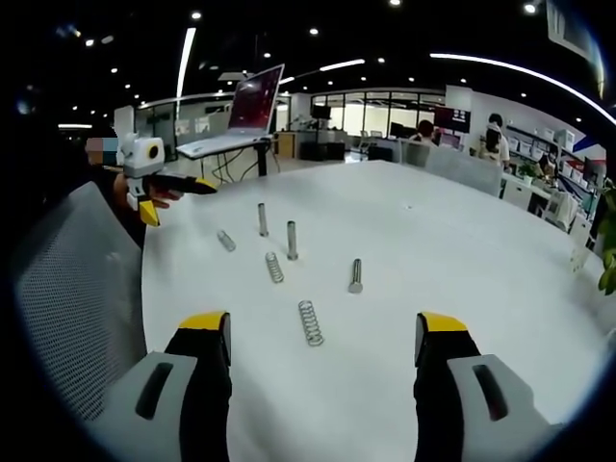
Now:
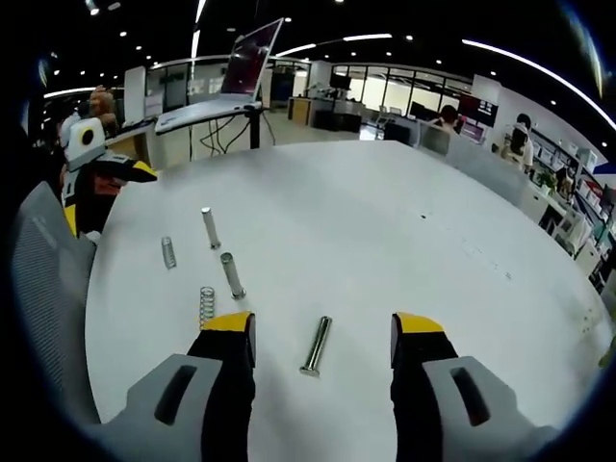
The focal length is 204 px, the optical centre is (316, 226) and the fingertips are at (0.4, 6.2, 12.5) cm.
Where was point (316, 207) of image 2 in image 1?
[330, 209]
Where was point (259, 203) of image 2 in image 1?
[286, 209]
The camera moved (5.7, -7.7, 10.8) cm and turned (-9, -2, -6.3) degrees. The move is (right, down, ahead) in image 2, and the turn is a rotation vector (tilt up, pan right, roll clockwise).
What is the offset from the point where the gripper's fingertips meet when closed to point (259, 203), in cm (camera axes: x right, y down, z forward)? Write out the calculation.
Same point in image 1: (286, 209)
Lens distortion: too large to triangulate
Depth ≈ 34.4 cm
Right of the camera ≈ -9.9 cm
Down from the camera ≈ -4.0 cm
Offset = (right, down, depth) - fingertips = (-9.9, -4.0, 34.4) - (0.4, 6.2, 12.5) = (-10.3, -10.2, 21.9) cm
Between the fingers? no
